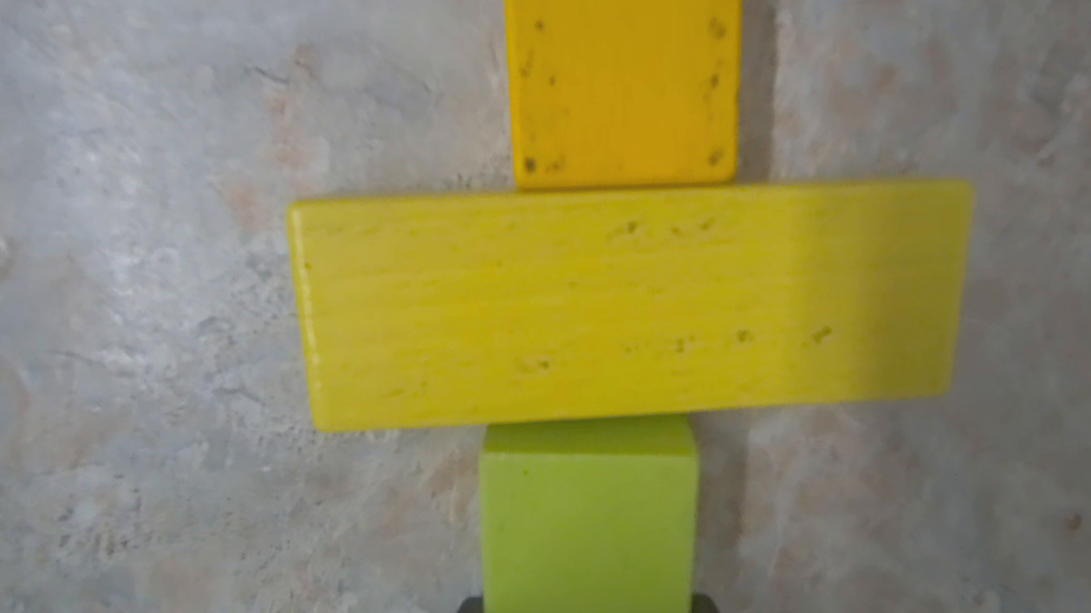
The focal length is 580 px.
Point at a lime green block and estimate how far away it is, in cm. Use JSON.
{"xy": [586, 487], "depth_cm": 8.0}
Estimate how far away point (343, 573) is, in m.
0.102
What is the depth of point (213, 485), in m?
0.097
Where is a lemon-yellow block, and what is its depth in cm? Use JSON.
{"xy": [482, 306], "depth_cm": 7.9}
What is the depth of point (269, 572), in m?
0.101
